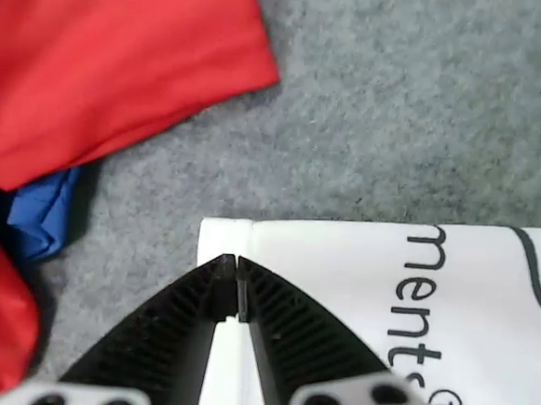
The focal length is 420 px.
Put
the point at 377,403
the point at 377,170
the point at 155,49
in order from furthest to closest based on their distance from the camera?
the point at 377,170, the point at 155,49, the point at 377,403

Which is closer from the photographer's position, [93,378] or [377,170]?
[93,378]

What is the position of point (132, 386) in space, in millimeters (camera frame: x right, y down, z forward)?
(-26, 34, 79)

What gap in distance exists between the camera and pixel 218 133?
15.2 centimetres

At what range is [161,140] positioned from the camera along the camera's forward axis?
0.501 ft

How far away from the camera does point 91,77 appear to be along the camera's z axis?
0.130m

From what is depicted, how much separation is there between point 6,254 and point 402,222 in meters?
0.143

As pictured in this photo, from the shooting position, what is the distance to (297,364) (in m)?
0.088

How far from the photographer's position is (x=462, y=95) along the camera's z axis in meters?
0.147

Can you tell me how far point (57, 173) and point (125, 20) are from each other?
0.183 ft

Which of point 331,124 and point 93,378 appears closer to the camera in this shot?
point 93,378

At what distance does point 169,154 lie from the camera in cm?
15.3

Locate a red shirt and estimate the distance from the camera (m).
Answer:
(102, 55), 0.129 m

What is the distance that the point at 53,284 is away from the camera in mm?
159

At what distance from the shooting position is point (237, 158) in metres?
0.152

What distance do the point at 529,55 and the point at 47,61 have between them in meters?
0.157

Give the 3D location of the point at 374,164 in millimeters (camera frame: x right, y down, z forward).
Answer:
(37, -13, 150)

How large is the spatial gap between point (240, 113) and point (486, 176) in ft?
0.287
